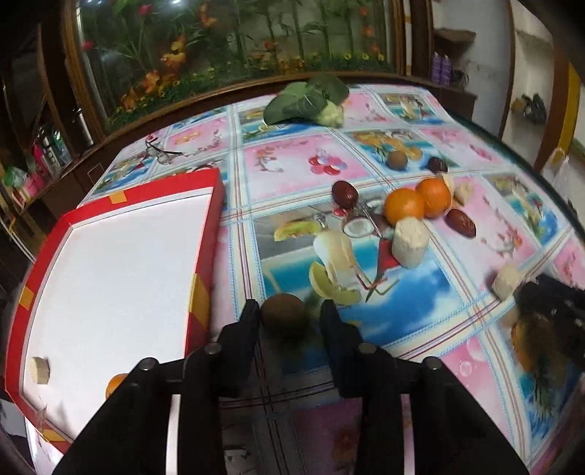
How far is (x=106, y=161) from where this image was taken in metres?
0.877

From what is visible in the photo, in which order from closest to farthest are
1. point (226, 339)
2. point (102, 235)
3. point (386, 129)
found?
point (226, 339) < point (102, 235) < point (386, 129)

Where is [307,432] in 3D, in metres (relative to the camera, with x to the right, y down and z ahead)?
(0.008, 0.088, 0.081)

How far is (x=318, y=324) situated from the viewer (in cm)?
11.8

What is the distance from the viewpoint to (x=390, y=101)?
343 mm

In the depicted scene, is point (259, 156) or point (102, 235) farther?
point (259, 156)

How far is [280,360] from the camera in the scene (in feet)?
0.352

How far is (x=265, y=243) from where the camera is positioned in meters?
0.160

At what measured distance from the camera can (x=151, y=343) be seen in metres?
0.111

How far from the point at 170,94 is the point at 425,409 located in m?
1.262

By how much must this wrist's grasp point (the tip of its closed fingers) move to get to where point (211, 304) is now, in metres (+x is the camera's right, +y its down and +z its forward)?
(-0.049, 0.001, 0.002)

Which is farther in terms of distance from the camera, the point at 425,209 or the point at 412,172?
the point at 412,172

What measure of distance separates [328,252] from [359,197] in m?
0.056

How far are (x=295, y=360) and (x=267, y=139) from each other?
272 mm

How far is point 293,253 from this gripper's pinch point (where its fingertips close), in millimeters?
38

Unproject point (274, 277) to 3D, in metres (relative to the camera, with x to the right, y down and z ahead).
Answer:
(-0.010, 0.019, 0.141)

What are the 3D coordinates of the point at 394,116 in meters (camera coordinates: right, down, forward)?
(0.188, -0.236, 0.324)

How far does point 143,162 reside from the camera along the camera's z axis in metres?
0.313

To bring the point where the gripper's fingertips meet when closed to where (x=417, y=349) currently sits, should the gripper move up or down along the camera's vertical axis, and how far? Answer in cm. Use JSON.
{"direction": "down", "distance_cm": 2.0}

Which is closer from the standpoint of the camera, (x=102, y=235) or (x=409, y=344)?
(x=409, y=344)

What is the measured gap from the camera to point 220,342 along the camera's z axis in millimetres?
83

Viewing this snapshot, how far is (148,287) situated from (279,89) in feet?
3.584

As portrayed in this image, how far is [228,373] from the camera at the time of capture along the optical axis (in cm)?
6.9

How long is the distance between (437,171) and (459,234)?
3.38 inches

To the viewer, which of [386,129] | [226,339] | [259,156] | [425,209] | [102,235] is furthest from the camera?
[386,129]

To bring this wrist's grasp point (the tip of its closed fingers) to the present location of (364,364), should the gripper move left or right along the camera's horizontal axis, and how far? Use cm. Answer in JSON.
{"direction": "right", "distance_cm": 2.6}

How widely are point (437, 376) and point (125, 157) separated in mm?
530
